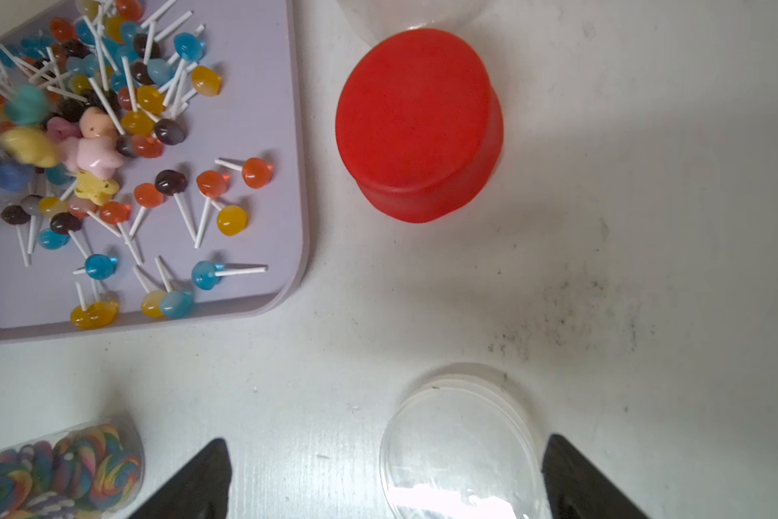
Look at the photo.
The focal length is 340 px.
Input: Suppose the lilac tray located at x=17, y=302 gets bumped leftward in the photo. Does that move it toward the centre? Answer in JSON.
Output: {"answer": "no"}
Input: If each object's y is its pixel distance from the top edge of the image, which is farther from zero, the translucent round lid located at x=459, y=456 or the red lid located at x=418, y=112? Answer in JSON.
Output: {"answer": "the translucent round lid"}
